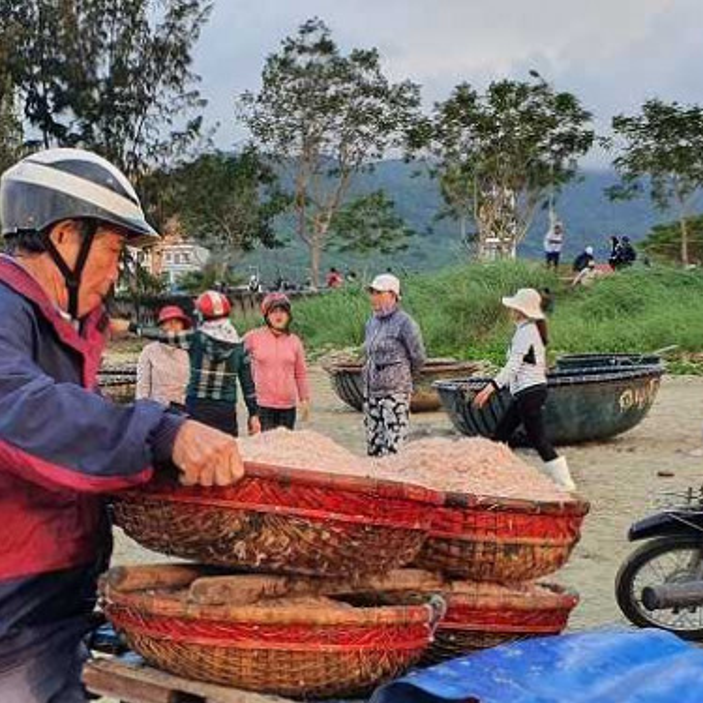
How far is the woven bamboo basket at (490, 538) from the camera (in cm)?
260.5
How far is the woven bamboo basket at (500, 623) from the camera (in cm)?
259.6
